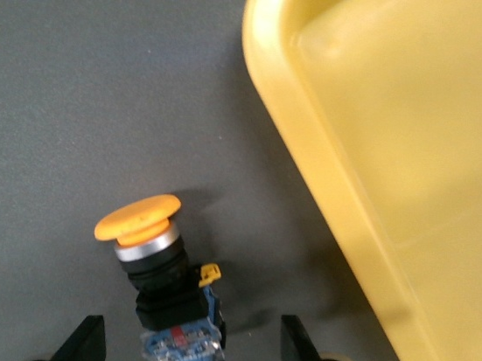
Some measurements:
The span of the yellow-capped button at pixel 142,220 along its longest direction is 0.04 meters.
